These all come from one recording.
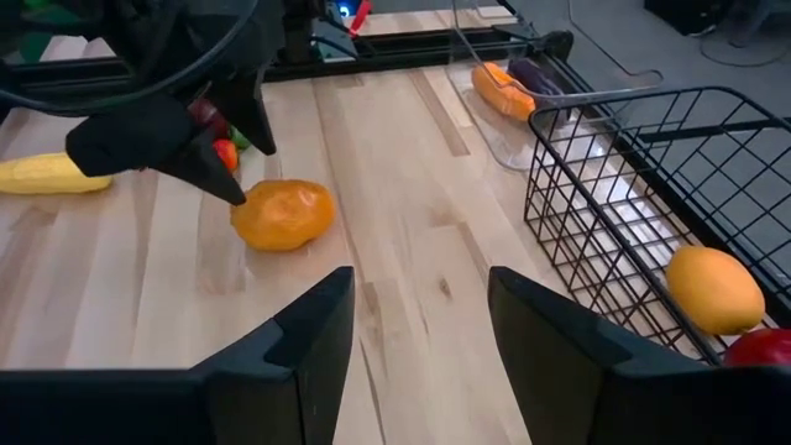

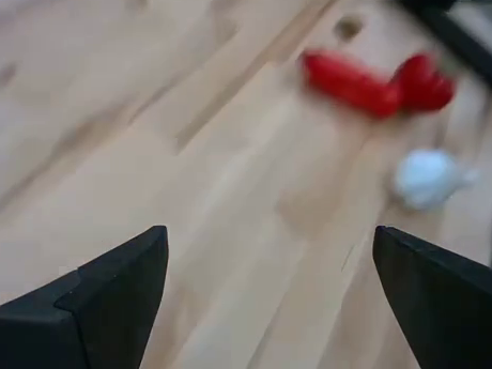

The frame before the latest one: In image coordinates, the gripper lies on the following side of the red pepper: left.
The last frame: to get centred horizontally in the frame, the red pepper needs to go left.
